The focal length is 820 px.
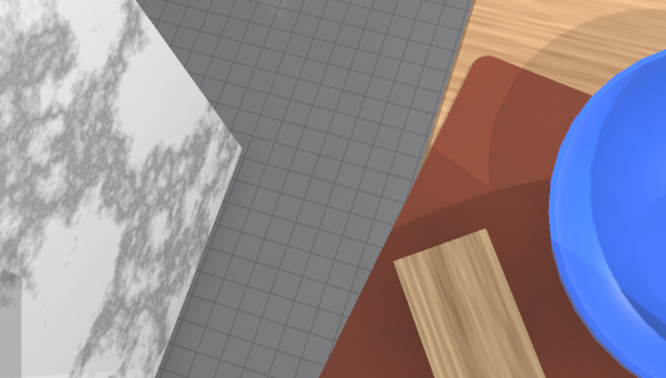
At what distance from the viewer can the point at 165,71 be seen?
3.014 ft

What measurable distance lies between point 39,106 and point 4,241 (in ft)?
0.391

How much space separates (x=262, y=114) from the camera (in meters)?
1.236

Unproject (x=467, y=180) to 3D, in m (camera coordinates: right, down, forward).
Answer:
(0.077, -0.005, 0.466)

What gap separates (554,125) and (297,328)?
72.6 centimetres

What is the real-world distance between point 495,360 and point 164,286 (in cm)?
74.5

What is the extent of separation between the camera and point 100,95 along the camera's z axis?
2.632 ft

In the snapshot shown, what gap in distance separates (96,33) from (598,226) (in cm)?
51.5

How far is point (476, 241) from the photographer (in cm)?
42.3

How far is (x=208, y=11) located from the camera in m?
1.300

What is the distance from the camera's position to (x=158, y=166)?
96.8 centimetres

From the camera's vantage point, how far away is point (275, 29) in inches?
50.20

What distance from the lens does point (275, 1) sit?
4.231 ft

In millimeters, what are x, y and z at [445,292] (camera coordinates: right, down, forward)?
(57, 53, 418)
